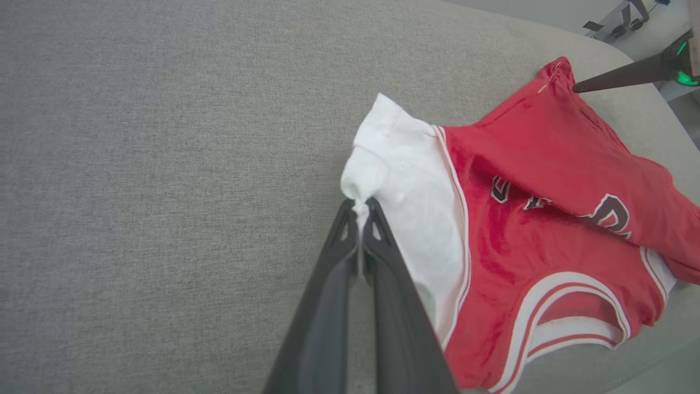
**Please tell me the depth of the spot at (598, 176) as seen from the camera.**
25.2 cm

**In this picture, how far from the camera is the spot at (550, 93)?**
30.2 cm

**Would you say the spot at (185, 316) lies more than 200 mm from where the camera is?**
No

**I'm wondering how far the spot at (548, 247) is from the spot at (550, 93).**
18.6 cm

